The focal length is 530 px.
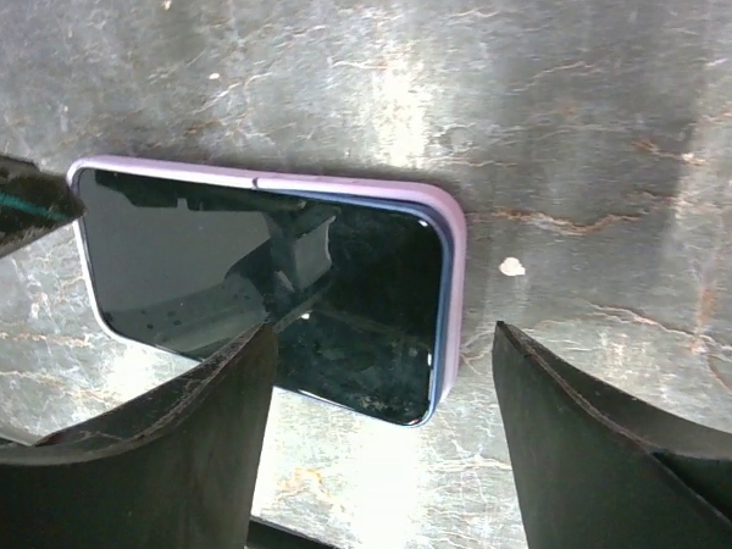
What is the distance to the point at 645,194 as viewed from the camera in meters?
0.136

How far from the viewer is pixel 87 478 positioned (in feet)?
0.190

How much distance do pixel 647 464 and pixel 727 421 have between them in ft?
0.389

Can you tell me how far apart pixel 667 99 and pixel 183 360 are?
0.663ft

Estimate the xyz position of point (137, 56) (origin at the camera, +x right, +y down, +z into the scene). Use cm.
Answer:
(-7.7, -7.4, 18.0)

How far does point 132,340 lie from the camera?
22.3 cm

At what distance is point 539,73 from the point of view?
135 mm

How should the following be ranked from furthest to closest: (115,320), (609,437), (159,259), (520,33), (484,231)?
(115,320) → (159,259) → (484,231) → (520,33) → (609,437)

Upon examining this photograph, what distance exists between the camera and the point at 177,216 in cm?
18.6

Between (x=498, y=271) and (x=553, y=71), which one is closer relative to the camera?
(x=553, y=71)

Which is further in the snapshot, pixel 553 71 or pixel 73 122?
pixel 73 122

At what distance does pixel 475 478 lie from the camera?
19.4 cm

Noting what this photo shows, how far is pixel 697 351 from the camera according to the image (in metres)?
0.145

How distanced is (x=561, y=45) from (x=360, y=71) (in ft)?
0.184

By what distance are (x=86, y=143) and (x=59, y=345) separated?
0.110 meters

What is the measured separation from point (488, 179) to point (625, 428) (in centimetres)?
9.1

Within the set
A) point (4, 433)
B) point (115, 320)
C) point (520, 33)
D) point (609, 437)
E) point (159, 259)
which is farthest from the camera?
point (4, 433)

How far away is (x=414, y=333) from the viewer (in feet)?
0.535

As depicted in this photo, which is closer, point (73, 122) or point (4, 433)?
point (73, 122)

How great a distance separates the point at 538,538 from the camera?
105mm

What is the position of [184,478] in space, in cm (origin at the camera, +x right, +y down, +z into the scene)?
(-2.8, 3.2, 8.4)

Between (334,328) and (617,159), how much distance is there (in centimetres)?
9.9

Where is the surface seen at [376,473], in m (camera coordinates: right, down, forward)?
(0.004, 0.081, 0.212)
